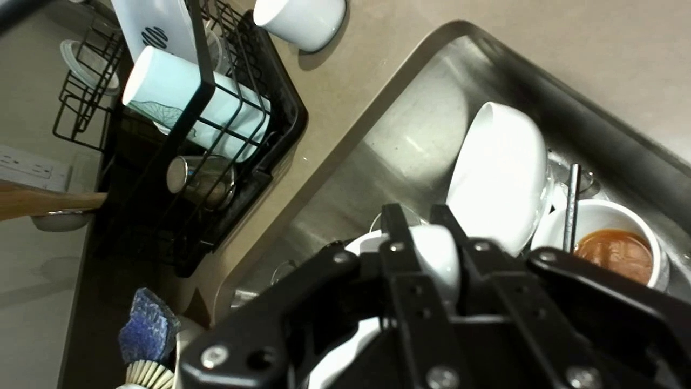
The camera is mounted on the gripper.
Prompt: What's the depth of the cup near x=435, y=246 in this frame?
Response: 0.132 meters

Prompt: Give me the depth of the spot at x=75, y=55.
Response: 0.541 meters

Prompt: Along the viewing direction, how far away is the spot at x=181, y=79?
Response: 0.382 meters

